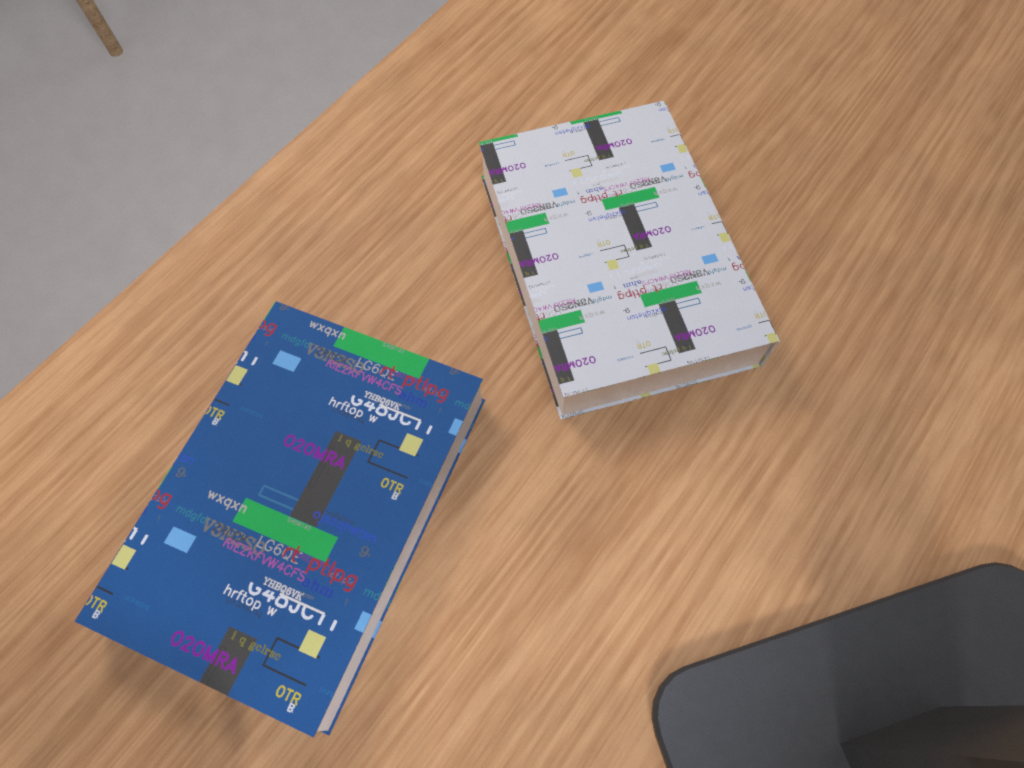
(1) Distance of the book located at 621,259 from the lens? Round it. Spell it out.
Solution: Forty-four centimetres.
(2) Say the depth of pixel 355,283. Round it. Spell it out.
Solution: Forty-seven centimetres.
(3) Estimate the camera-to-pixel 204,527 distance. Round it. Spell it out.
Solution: Thirty-eight centimetres.
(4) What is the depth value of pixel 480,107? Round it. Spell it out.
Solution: Fifty-three centimetres.
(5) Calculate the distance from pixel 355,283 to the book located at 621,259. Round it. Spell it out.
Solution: Seventeen centimetres.
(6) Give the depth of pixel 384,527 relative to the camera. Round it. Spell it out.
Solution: Thirty-eight centimetres.
